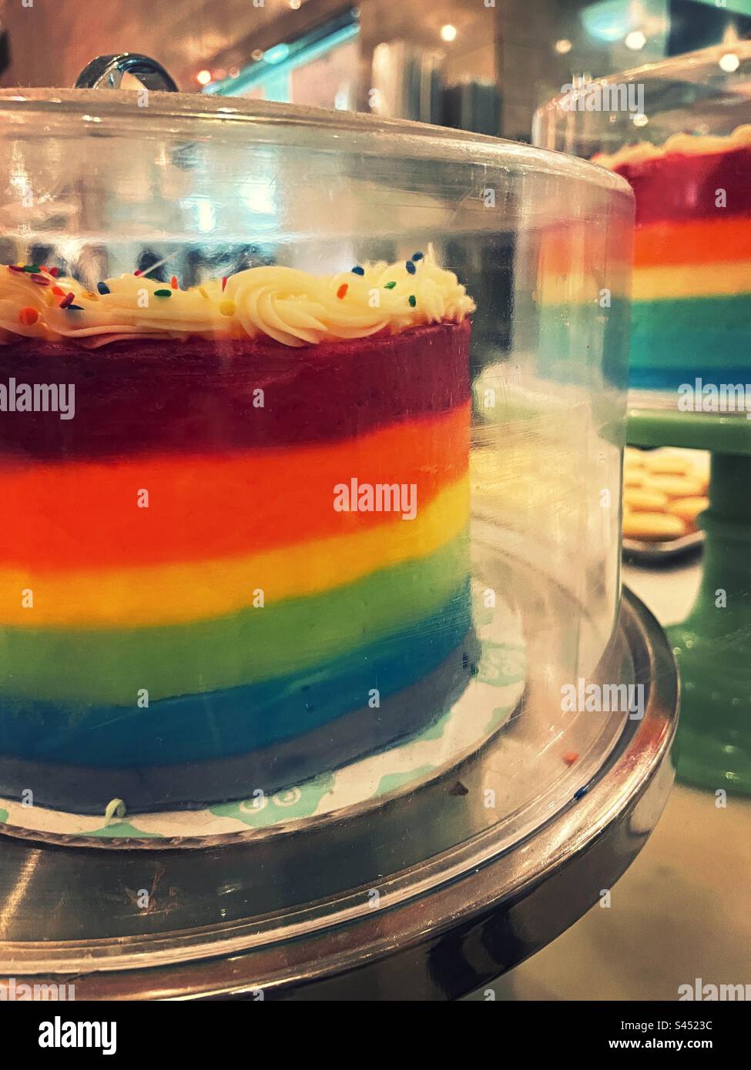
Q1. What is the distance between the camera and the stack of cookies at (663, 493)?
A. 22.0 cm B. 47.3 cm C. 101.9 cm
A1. C.

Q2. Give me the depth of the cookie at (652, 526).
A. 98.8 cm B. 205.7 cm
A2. A.

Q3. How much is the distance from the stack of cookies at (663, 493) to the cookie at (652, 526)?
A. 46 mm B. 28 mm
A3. A.

